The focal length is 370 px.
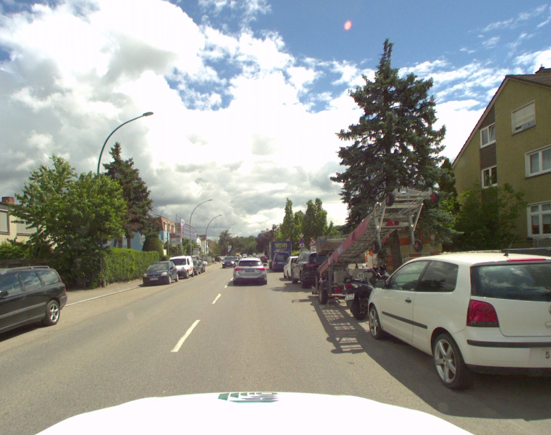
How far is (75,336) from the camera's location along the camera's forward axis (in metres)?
6.99

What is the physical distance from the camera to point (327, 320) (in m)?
8.44

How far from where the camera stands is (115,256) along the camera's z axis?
22.1 m

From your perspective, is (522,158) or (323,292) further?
(522,158)

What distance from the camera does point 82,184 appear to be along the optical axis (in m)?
21.5

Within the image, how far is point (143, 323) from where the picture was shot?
8.26m

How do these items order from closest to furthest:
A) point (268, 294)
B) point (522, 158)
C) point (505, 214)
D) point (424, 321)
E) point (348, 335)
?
point (424, 321) → point (348, 335) → point (268, 294) → point (505, 214) → point (522, 158)

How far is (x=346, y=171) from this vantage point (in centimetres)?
2021

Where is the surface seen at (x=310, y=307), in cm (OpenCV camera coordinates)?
(94, 259, 1042)

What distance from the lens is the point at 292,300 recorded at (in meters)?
12.5

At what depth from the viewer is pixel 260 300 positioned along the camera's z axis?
12.3 metres

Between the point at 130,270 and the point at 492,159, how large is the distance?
81.4 feet

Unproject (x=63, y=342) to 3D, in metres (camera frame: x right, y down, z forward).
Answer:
(-4.16, 2.40, 6.57)

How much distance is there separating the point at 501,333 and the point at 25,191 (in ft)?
67.4

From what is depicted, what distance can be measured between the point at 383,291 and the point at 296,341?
1.73m

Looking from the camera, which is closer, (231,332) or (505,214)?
(231,332)

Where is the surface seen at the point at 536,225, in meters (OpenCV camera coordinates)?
(15.54, 0.63, 23.64)

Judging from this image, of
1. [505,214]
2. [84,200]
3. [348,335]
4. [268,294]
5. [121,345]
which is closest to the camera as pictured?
[121,345]

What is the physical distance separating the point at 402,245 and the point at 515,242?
5343 millimetres

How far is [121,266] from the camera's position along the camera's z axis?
23.1 metres

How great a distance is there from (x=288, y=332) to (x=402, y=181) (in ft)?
51.4

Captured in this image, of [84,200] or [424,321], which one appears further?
[84,200]

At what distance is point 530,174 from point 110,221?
23505 mm
